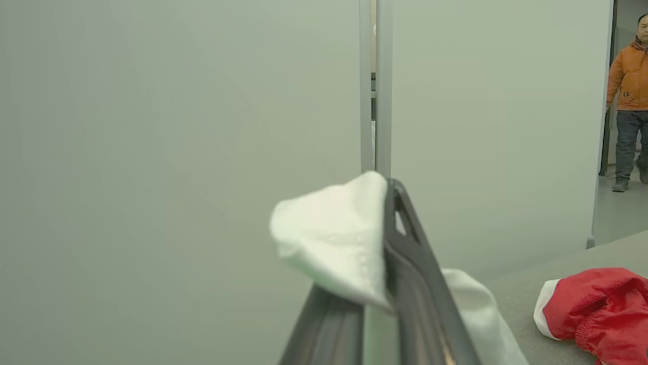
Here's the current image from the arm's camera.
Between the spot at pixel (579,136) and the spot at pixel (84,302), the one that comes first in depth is the spot at pixel (84,302).
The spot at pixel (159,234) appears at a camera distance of sixty-eight centimetres.
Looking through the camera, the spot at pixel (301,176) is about seventy-eight centimetres away.
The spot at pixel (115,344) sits sixty-eight centimetres from the camera.
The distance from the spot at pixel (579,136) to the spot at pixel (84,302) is one hundred forty-seven centimetres.
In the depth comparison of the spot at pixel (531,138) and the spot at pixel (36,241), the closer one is the spot at pixel (36,241).
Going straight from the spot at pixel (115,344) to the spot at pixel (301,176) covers forty-six centimetres.
